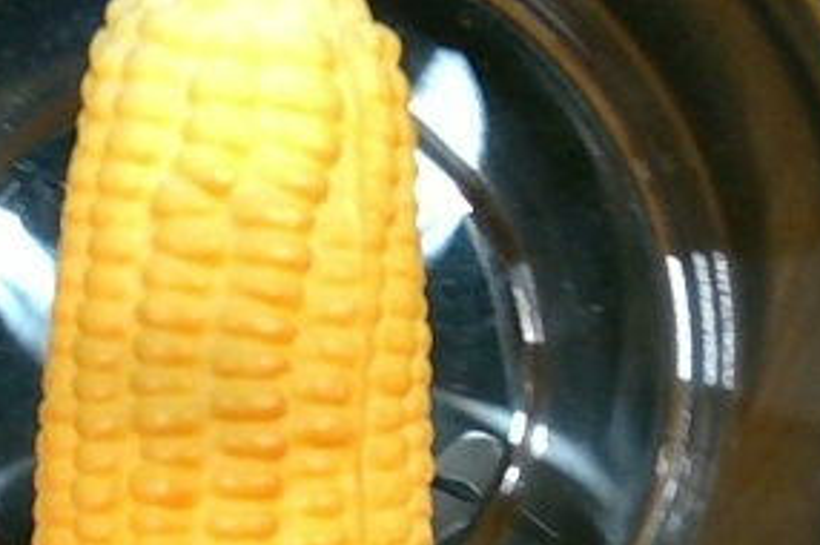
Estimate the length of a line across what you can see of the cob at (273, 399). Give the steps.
True span ≈ 4.1 cm
Edge pixels: (47, 394), (425, 404)
Span in the image = √((425 - 47)² + (404 - 394)²) = 378 px
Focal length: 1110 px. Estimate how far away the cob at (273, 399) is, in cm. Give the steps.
Depth = focal length · true span / span in the image = 1110 · 4.1 / 378 = 12.0 cm
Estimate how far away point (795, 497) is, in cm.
19.3
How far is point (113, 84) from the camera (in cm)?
11.5
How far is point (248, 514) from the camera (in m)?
0.12
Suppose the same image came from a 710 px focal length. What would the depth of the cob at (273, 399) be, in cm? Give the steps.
Depth = focal length · true span / span in the image = 710 · 4.1 / 378 = 7.7 cm
